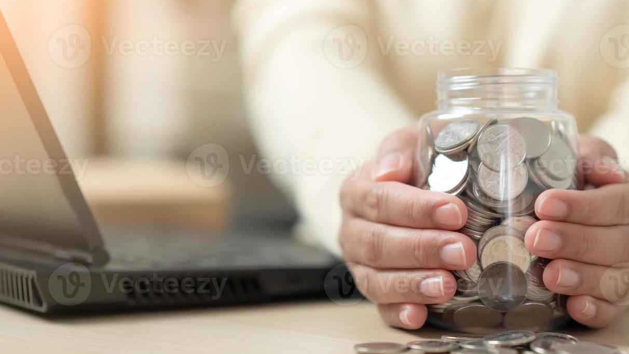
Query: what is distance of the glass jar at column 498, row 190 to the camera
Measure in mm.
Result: Its depth is about 470 millimeters.
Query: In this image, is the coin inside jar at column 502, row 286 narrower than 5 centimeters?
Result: Yes.
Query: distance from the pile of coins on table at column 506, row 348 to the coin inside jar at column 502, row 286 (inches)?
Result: That's roughly 1.1 inches.
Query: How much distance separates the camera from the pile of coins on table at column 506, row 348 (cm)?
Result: That's 45.8 centimeters.
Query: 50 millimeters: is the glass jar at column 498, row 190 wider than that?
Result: Yes.
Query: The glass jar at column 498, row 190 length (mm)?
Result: Roughly 119 millimeters.
